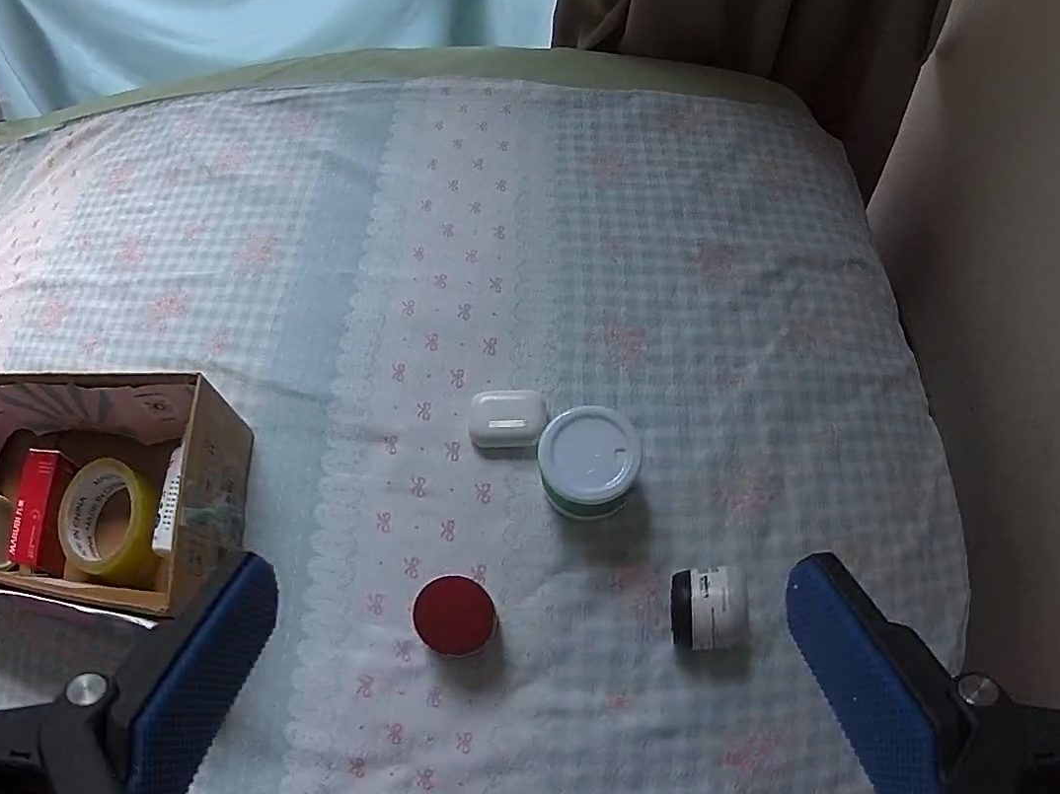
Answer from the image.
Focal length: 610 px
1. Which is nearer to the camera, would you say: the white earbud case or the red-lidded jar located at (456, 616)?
The red-lidded jar.
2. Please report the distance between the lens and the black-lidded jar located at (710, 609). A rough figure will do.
Somewhere near 0.35 m.
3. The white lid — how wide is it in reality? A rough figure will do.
0.07 m
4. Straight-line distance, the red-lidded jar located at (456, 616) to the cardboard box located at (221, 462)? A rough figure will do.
0.20 m or so.
